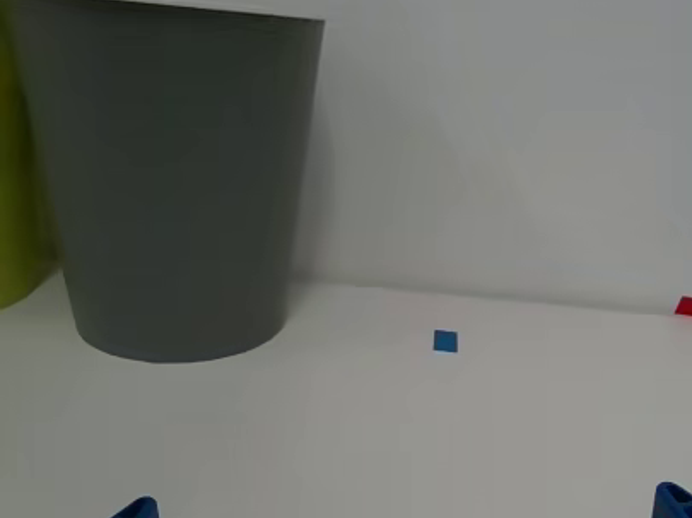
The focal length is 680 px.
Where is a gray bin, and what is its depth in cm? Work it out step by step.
Location: (175, 175)
Endpoints: (45, 172), (298, 197)
Size in the image = √((298 − 45)² + (197 − 172)²) = 254 px
Actual size ≈ 16.8 cm
Depth = focal length × actual size / size in the image = 680 × 16.8 / 254 = 45.0 cm
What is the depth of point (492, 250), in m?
0.615
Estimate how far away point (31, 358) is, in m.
0.476
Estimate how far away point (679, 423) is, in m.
0.445
